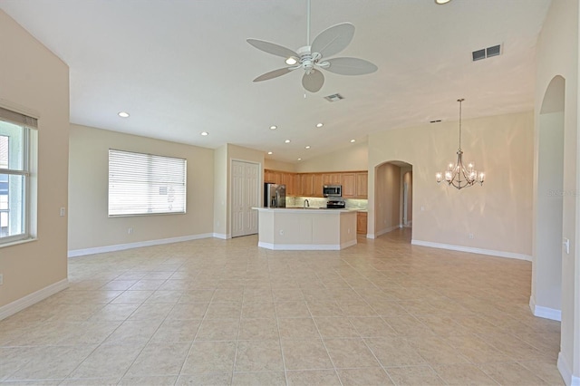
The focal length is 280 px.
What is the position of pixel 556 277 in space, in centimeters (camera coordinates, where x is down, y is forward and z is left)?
(91, 296, -286)

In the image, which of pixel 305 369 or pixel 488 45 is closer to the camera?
pixel 305 369

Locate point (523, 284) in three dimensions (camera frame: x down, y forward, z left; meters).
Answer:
(1.37, 4.12, -3.48)

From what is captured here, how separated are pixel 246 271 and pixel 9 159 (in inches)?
132

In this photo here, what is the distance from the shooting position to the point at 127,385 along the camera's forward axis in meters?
1.89

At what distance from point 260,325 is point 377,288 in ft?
6.24

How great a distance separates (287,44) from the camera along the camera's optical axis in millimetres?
3355

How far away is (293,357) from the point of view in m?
2.25

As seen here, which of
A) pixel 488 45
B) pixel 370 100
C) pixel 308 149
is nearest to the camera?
pixel 488 45

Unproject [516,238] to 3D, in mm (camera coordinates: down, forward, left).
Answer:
(979, 5910, -4838)

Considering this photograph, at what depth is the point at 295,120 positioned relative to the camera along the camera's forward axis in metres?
6.45

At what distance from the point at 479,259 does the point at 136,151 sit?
7.96 m

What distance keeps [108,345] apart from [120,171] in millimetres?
4779

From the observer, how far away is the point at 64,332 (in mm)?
2607

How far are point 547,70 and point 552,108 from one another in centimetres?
42

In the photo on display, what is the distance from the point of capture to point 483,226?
20.8 ft

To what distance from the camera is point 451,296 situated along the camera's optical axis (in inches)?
142

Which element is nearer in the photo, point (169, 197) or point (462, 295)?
point (462, 295)

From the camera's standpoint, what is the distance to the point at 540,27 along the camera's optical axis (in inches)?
122

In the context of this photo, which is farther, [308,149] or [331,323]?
[308,149]

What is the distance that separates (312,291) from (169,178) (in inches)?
202

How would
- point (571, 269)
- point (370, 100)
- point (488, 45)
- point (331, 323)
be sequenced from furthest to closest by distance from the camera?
1. point (370, 100)
2. point (488, 45)
3. point (331, 323)
4. point (571, 269)

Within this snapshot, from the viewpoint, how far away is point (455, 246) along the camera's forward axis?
22.1ft
